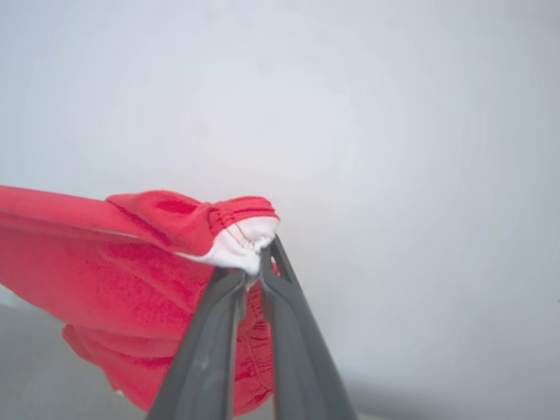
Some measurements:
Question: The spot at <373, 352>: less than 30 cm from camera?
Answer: No

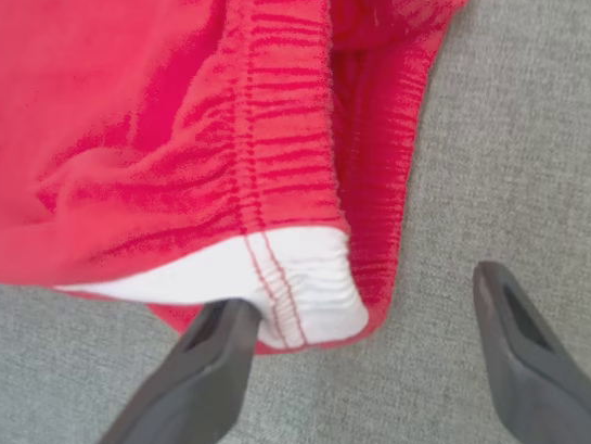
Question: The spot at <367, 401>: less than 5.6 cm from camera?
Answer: No

